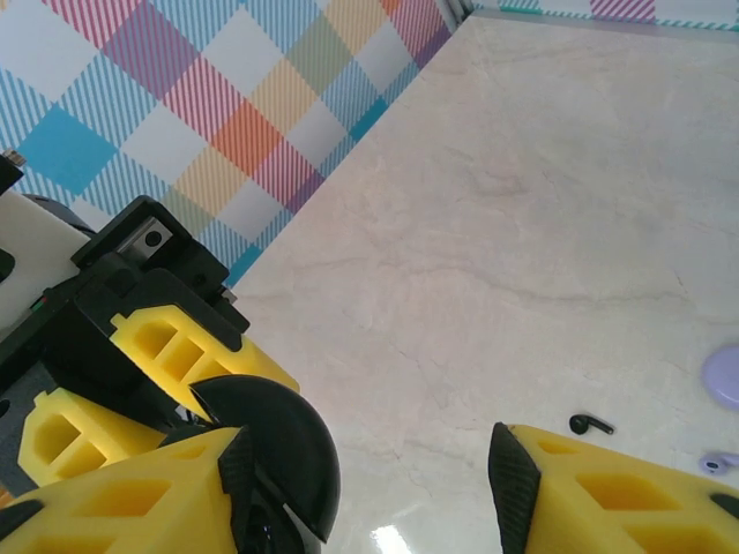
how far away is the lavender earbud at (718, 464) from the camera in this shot Approximately 0.318 m
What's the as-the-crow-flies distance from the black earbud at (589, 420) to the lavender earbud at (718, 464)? Approximately 0.087 m
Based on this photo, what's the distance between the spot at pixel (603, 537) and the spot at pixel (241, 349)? Approximately 0.098 m
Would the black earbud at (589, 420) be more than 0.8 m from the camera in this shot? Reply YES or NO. NO
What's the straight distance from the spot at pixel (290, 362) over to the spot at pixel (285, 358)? Approximately 0.012 m
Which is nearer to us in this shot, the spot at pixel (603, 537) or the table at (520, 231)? The spot at pixel (603, 537)
